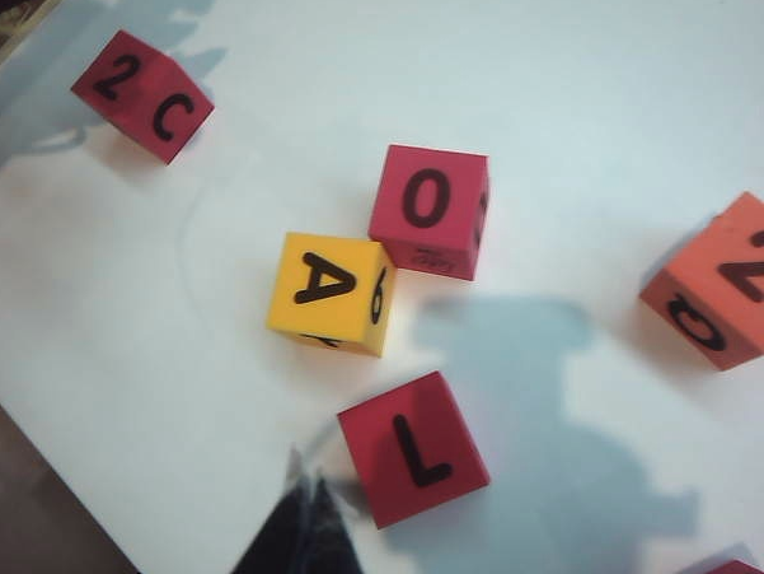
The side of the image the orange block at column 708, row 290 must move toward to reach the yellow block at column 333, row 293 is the left.
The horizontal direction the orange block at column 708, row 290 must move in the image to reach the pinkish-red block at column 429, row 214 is left.
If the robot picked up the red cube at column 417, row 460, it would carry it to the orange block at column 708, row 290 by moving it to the right in the frame.
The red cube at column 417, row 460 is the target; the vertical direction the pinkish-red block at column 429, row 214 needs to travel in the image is down.
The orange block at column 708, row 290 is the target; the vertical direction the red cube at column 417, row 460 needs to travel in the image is up.
